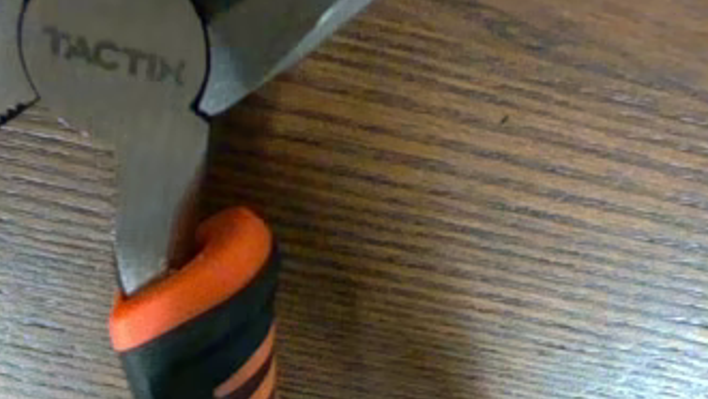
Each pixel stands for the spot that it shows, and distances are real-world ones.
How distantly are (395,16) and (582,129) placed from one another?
2.4cm

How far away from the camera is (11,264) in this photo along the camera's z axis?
0.265 feet

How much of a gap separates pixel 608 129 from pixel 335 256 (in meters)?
0.033

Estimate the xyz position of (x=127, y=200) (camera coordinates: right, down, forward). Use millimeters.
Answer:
(-21, 0, 65)

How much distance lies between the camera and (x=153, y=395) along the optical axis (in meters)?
0.065

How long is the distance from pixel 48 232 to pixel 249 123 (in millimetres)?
27

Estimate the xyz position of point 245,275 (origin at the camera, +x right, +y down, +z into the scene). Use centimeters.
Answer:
(-1.0, 0.7, 6.6)

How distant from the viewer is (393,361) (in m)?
0.086

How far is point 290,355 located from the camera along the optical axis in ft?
0.280

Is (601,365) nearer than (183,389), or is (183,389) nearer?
(183,389)

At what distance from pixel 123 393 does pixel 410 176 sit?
0.046 m

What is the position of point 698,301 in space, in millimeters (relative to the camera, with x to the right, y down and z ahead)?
(41, 12, 84)

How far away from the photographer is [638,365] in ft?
0.284

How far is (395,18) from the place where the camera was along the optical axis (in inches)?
2.88

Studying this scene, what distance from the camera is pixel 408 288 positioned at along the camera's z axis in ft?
0.271

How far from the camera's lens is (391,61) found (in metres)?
0.074

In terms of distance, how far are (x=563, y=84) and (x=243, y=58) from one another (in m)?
0.034

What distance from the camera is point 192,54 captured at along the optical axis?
0.063m

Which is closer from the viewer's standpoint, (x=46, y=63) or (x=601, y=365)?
(x=46, y=63)
